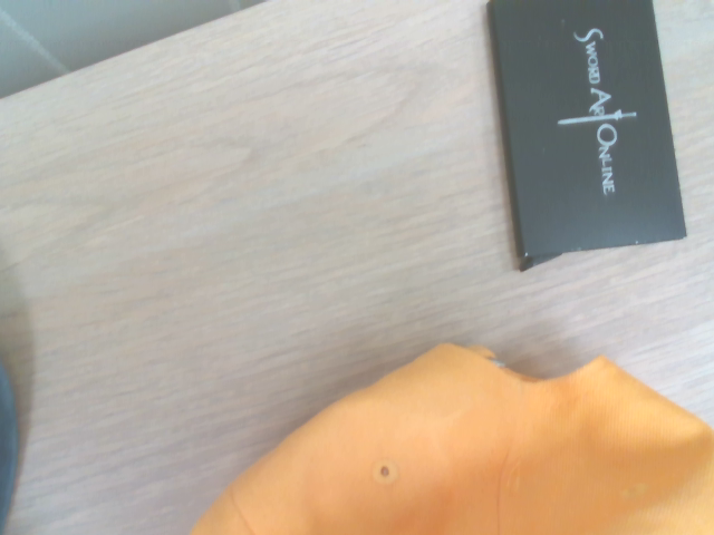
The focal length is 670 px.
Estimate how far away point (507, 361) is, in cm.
24.0
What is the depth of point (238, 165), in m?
0.239
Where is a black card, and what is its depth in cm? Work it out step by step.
Pixel: (586, 127)
Endpoints: (502, 135), (668, 113)
Size in pixels = √((668 − 502)² + (135 − 113)²) = 167 px
Real size ≈ 5.9 cm
Depth = focal length × real size ÷ size in pixels = 670 × 5.9 ÷ 167 = 23.7 cm
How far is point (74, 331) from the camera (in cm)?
23.5
